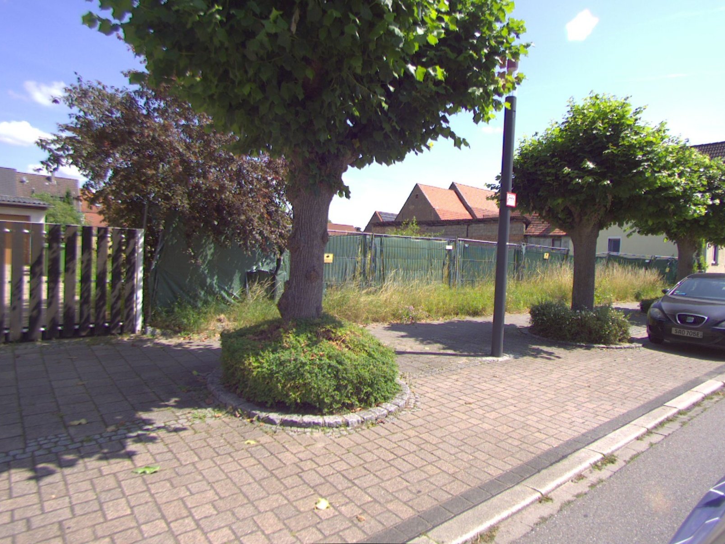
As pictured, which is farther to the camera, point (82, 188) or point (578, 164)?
point (578, 164)

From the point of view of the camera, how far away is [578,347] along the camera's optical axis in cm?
797

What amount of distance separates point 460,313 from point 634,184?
15.4 ft

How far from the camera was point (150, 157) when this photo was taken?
7440mm

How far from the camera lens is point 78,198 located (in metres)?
6.61

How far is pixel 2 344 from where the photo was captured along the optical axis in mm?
5755

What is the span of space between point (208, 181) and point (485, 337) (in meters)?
5.62

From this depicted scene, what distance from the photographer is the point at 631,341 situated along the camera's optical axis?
8853mm

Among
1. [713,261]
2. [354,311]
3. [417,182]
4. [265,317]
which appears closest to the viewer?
[265,317]

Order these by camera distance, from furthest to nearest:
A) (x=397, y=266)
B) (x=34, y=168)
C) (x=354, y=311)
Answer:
(x=397, y=266)
(x=354, y=311)
(x=34, y=168)

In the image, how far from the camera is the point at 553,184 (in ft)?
27.8

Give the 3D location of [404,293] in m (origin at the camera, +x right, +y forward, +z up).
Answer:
(0.99, 10.54, -0.48)

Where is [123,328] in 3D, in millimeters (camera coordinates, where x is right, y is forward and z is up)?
(-3577, 6751, -815)

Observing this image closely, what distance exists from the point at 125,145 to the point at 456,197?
179ft

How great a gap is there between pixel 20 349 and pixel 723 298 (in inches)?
452

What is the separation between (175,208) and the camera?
24.1ft

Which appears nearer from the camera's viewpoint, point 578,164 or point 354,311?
point 578,164

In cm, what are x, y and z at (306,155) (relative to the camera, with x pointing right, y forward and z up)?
(-59, 474, 118)

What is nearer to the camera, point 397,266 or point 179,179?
point 179,179

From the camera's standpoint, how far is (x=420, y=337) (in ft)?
26.4

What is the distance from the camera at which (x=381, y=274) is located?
39.0ft

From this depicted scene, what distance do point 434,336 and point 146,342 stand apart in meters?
4.71

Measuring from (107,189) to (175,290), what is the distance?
6.93 ft
